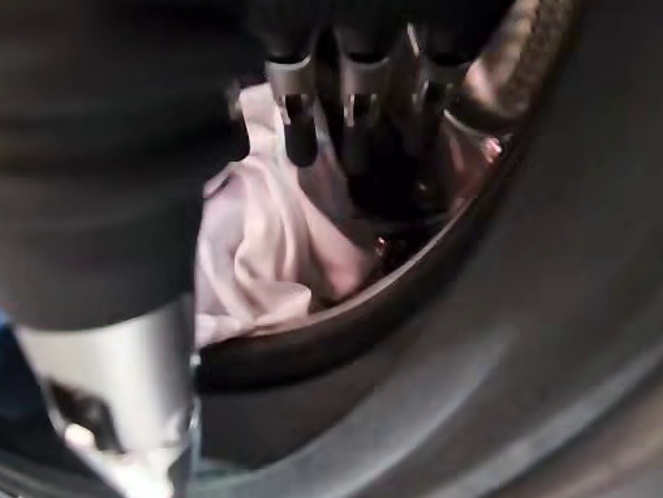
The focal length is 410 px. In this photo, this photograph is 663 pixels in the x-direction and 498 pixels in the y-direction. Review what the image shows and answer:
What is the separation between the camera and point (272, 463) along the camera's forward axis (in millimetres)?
135

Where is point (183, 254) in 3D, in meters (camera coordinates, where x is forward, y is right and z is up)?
(0.075, -0.028, -0.001)

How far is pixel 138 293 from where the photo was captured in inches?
2.90

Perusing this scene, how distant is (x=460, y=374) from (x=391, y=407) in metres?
0.02

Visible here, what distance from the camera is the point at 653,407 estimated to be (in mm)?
82

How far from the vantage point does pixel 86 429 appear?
0.09 m

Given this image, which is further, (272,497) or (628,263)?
(272,497)

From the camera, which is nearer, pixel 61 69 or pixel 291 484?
pixel 61 69

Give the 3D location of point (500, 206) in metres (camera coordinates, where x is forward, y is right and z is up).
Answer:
(0.102, 0.041, 0.010)

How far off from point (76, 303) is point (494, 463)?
3.79 inches

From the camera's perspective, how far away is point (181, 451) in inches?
4.02

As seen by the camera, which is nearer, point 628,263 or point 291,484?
point 628,263

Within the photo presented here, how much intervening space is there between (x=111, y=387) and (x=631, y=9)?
129mm

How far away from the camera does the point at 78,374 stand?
3.18 inches

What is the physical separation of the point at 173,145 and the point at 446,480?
0.328ft

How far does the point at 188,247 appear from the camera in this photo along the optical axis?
0.07 meters

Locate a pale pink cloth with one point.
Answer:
(262, 226)

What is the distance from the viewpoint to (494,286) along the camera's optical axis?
103mm
